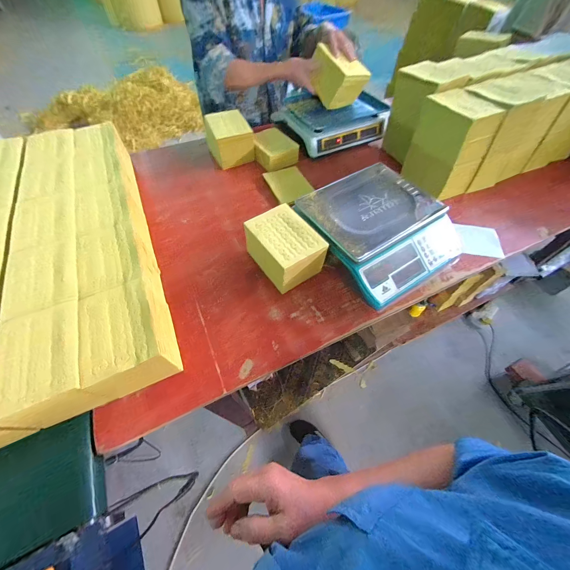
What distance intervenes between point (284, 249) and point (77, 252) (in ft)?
1.343

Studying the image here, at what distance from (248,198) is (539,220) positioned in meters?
1.092

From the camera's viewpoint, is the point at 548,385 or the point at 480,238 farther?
the point at 548,385

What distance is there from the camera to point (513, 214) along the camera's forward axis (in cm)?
100.6

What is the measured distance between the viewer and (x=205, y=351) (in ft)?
1.682

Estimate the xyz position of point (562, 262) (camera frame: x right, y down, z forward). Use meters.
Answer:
(1.598, -0.132, 1.461)

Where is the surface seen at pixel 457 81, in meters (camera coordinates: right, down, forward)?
(0.456, -0.537, 0.671)

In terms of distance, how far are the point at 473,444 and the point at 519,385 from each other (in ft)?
4.103

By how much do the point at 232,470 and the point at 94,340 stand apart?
100.6cm

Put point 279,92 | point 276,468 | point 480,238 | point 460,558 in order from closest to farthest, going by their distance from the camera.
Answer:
point 460,558
point 276,468
point 480,238
point 279,92

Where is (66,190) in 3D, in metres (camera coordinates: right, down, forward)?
(-0.527, -0.228, 0.611)

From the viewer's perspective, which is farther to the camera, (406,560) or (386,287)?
(386,287)

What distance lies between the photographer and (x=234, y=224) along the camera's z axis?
70.1cm

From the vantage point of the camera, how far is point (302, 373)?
3.302 ft

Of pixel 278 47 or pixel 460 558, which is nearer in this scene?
pixel 460 558

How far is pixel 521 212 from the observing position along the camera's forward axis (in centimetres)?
97.7

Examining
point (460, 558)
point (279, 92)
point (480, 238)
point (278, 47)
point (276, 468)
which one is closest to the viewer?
point (460, 558)

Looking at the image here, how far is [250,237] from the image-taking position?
1.866 feet

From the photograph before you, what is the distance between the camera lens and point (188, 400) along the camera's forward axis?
1.569 feet

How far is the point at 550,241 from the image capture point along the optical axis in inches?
41.22

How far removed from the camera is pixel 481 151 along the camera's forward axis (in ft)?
2.254

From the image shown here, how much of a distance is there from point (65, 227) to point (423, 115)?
932 mm

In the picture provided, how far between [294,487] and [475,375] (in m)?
1.408
